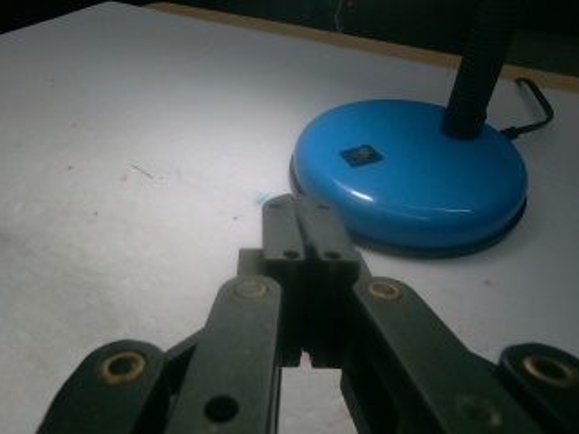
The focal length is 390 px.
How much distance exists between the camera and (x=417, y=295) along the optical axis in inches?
2.84

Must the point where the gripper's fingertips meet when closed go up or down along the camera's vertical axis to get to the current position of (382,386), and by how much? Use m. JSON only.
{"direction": "down", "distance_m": 0.022}

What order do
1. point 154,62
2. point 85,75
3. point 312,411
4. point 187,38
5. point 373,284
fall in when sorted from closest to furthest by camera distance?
point 373,284
point 312,411
point 85,75
point 154,62
point 187,38

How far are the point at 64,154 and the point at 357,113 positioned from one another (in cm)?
21.4

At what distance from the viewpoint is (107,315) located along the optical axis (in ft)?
0.586

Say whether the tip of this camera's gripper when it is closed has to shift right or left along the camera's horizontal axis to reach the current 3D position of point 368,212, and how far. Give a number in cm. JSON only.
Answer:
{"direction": "right", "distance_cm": 3.9}

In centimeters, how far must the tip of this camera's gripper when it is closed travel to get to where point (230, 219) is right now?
12.3

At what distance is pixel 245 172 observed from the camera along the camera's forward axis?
0.870 ft

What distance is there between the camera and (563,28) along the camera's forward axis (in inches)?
51.63

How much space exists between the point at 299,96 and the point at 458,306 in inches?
9.18

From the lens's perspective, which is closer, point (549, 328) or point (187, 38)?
point (549, 328)

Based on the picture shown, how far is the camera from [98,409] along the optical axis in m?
0.047

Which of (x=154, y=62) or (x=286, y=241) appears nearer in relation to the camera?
(x=286, y=241)

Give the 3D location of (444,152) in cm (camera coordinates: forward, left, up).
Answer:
(24.1, -9.2, 3.9)

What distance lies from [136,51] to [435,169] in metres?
0.365

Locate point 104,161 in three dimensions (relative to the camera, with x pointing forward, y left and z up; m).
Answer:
(0.271, 0.132, 0.039)

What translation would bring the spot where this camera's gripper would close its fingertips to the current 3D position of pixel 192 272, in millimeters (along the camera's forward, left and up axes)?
(87, 51, -22)

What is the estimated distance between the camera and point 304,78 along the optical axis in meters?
0.383

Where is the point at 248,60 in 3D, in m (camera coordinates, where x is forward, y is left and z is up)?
(0.417, 0.044, 0.167)

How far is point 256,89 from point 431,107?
0.159 metres

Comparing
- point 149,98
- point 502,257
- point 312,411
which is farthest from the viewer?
point 149,98

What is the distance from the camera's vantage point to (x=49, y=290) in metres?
0.188

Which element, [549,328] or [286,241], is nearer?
[286,241]

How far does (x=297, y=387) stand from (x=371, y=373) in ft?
0.323

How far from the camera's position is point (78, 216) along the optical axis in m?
0.229

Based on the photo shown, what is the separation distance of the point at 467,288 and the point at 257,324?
164 mm

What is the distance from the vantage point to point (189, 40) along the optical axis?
46.3 cm
